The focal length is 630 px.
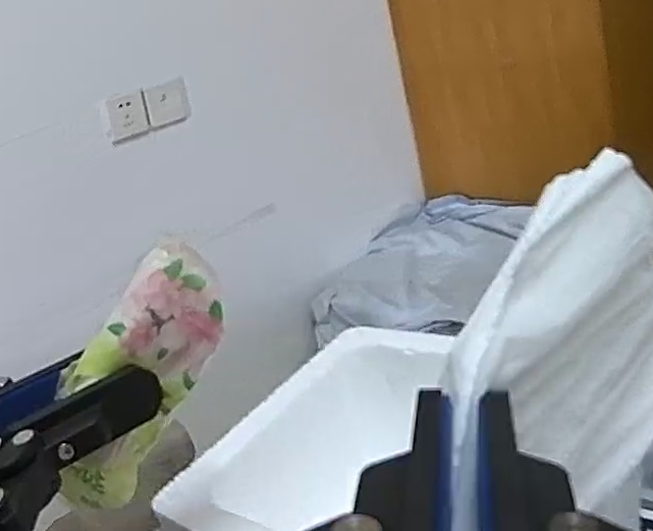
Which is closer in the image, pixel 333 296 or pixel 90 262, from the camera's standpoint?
pixel 90 262

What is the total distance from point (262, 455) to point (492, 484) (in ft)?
0.754

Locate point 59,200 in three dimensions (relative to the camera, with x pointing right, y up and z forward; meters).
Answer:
(-0.495, 0.112, 1.068)

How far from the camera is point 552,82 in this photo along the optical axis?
1.333 m

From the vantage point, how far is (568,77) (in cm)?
129.7

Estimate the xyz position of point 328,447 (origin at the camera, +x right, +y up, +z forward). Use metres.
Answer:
(-0.001, -0.103, 0.344)

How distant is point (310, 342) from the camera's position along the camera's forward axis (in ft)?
4.985

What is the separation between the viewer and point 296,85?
4.598 feet

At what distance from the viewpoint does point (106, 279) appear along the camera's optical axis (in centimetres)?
115.0

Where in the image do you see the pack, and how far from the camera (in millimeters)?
[155, 338], 190 millimeters

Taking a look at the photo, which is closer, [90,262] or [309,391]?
[309,391]

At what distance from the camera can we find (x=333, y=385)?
35.0 cm

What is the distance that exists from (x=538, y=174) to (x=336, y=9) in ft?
2.132

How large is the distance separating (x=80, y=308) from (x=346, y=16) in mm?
928

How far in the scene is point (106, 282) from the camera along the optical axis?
3.775 feet

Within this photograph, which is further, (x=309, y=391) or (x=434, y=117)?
(x=434, y=117)

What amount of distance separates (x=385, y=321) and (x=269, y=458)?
1015mm

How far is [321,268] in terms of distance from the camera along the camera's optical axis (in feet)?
4.997
